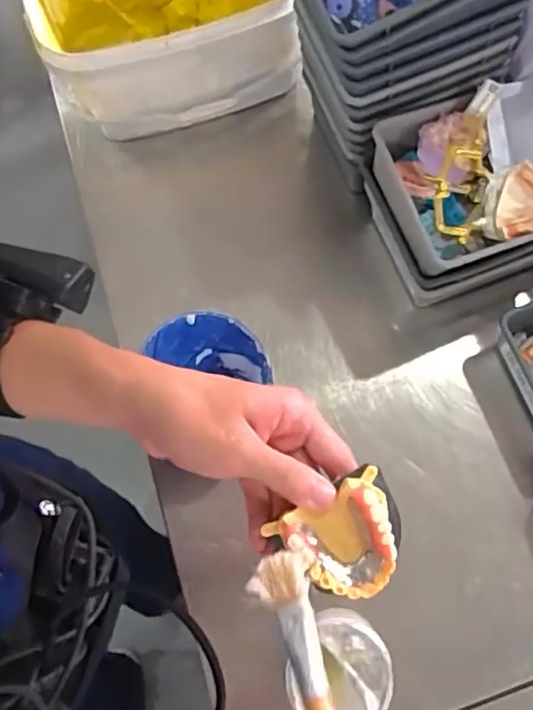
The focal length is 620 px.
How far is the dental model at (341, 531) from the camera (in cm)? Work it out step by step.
Opposite edges: (261, 536), (378, 467)
Real size ≈ 7.3 cm
Size in pixels = √((378 - 261)² + (536 - 467)²) = 136 px
Depth = focal length · real size / size in pixels = 620 · 7.3 / 136 = 33.3 cm
